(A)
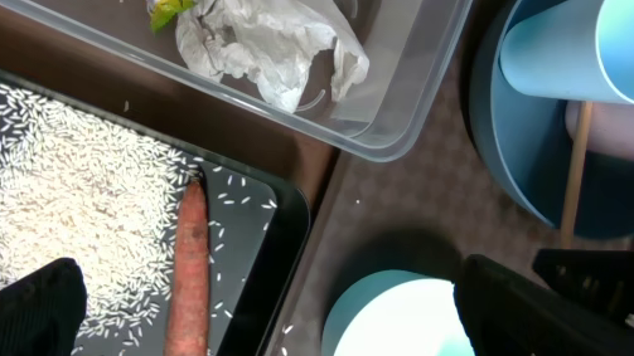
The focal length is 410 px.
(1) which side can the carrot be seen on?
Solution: left
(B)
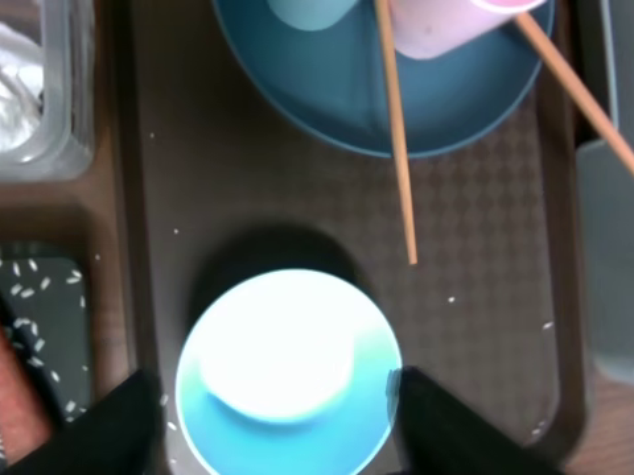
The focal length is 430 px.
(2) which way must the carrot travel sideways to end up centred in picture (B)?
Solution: right
